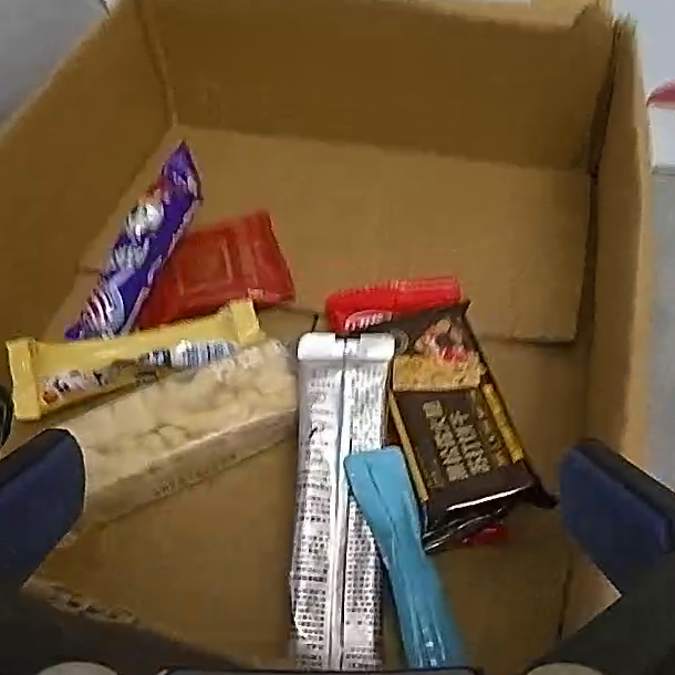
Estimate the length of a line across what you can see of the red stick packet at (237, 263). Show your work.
Real span: about 6.5 cm
Edges: (157, 278), (283, 256)
Span in pixels = sqrt((283 - 157)^2 + (278 - 256)^2) = 128 px
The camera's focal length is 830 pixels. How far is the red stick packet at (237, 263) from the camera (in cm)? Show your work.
Distance from the camera = focal length * real span / span in pixels = 830 * 6.5 / 128 = 42.1 cm
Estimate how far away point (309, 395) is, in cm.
33.4
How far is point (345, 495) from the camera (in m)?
0.307
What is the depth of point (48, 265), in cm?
40.9
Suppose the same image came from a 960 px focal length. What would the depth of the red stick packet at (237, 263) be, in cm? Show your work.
Distance from the camera = focal length * real span / span in pixels = 960 * 6.5 / 128 = 48.8 cm
